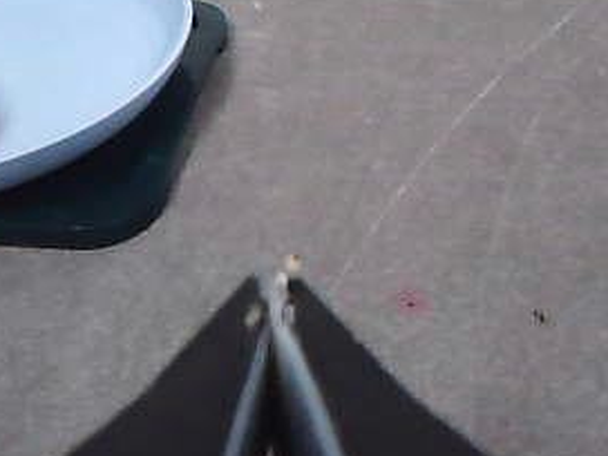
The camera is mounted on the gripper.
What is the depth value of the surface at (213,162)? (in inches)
14.4 inches.

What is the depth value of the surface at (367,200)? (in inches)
13.6 inches.

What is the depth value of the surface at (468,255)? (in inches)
12.7 inches.

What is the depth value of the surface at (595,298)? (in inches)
12.1 inches.

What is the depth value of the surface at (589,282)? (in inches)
12.3 inches.

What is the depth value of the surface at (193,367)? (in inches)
4.1 inches.

